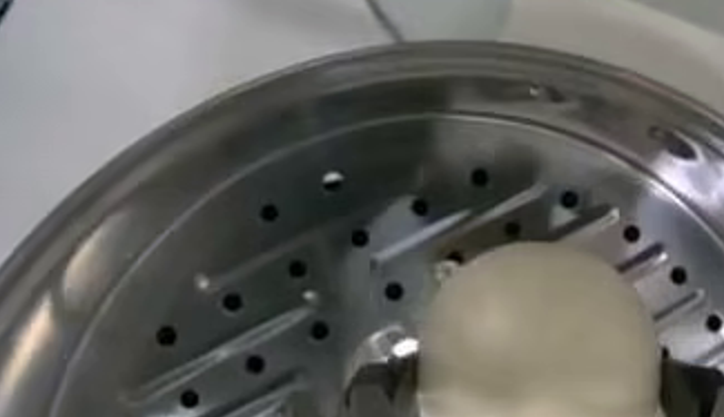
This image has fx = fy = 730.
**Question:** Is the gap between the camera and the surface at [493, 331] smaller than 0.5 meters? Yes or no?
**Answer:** Yes

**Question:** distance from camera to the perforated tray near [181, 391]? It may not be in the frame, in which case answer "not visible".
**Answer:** 0.268 meters, roughly.

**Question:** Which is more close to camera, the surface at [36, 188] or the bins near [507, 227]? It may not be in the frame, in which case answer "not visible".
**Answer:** not visible

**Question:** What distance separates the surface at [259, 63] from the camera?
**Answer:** I'd estimate 0.438 meters.

